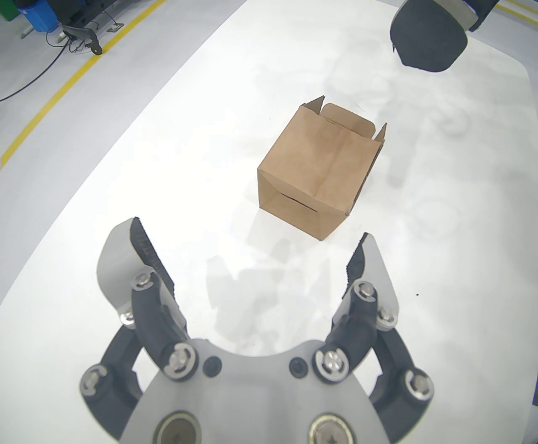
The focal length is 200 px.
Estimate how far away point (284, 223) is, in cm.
23.0
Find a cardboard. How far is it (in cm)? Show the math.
Location: (312, 175)
Opposite edges: (275, 143), (362, 186)
Apparent size = sqrt((362 - 275)**2 + (186 - 143)**2) = 97 px
Real size ~ 7.8 cm
Distance from the camera = focal length * real size / apparent size = 200 * 7.8 / 97 = 16.1 cm
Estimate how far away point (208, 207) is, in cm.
23.9
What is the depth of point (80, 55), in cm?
141.6
